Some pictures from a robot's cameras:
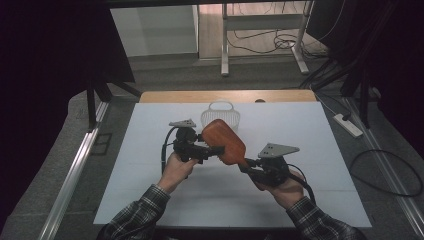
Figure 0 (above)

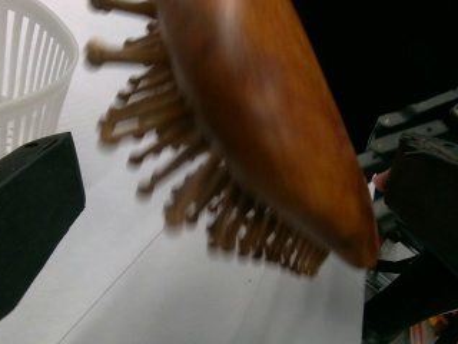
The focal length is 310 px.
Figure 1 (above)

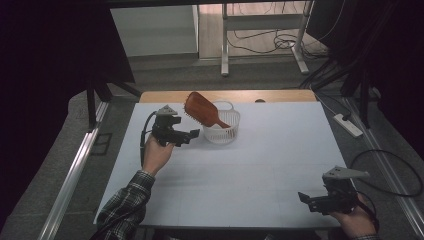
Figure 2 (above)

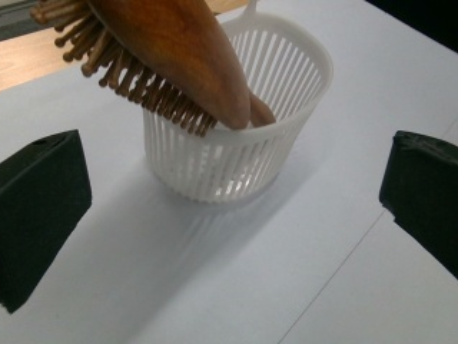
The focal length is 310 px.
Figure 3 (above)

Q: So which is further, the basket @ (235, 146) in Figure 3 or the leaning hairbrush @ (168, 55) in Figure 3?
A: basket
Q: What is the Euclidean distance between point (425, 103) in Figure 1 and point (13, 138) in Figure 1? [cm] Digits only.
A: 23.7
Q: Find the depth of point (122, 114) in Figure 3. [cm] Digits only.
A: 27.8
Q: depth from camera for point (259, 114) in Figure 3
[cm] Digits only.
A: 23.6
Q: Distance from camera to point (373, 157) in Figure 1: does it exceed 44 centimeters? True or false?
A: False.
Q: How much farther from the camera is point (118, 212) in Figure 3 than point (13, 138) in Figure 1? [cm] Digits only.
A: 7.2
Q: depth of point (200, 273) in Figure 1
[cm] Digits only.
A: 24.2
